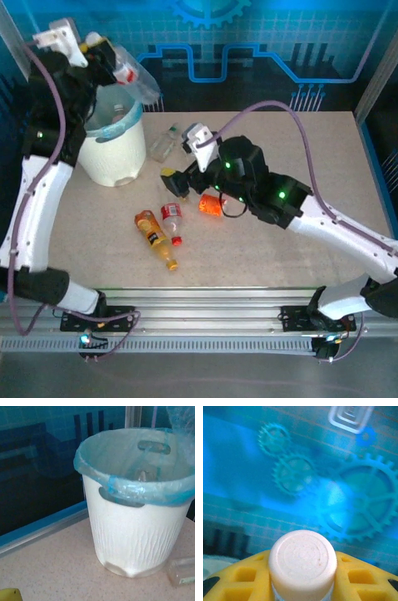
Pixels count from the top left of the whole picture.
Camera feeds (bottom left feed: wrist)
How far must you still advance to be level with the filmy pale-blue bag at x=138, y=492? 25.7 cm
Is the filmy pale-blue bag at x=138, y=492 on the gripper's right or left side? Right
